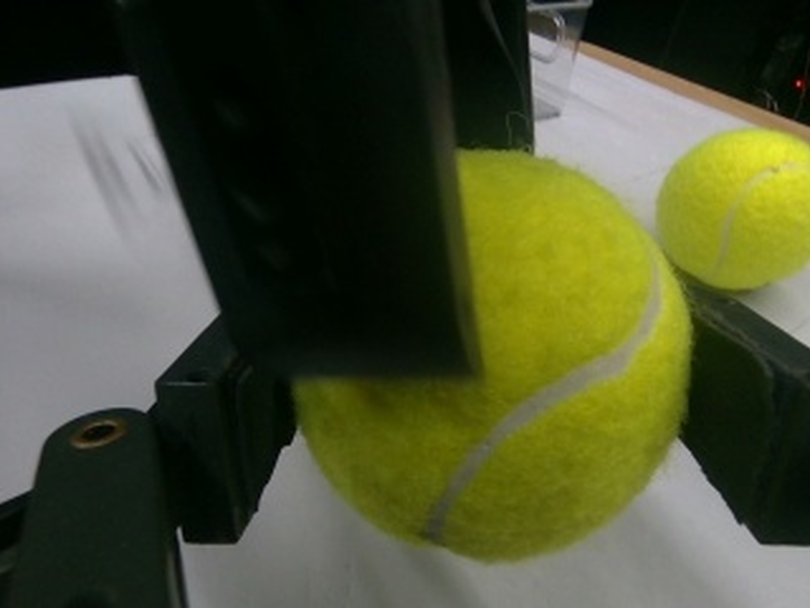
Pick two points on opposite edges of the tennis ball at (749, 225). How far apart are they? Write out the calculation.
Physical span ≈ 6.1 cm
Opposite edges: (731, 133), (762, 285)
Apparent span = √((762 - 731)² + (285 - 133)²) = 155 px
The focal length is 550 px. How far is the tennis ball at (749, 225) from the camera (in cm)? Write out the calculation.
Depth = focal length · physical span / apparent span = 550 · 6.1 / 155 = 21.6 cm
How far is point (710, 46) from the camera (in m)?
1.303
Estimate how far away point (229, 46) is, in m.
0.038
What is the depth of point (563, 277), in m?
0.062
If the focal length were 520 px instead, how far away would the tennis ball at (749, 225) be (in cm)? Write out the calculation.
Depth = focal length · physical span / apparent span = 520 · 6.1 / 155 = 20.5 cm
